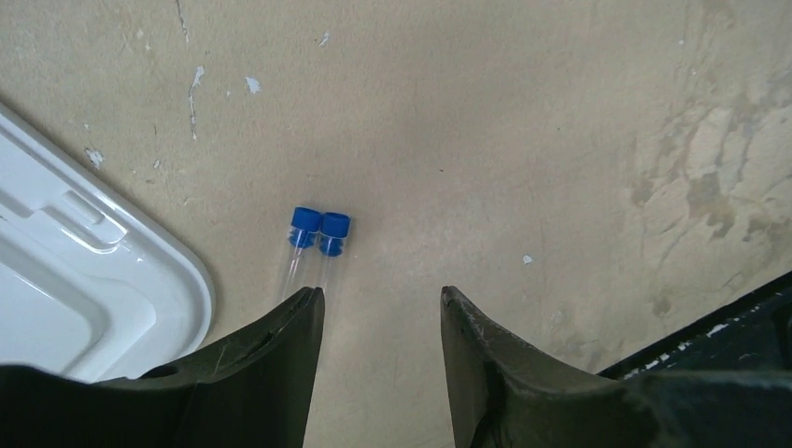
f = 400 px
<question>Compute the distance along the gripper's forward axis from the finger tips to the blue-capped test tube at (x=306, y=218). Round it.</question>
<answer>4 cm</answer>
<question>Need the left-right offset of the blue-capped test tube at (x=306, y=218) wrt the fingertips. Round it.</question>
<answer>left: 3 cm</answer>
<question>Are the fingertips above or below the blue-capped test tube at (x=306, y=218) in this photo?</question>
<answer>below</answer>
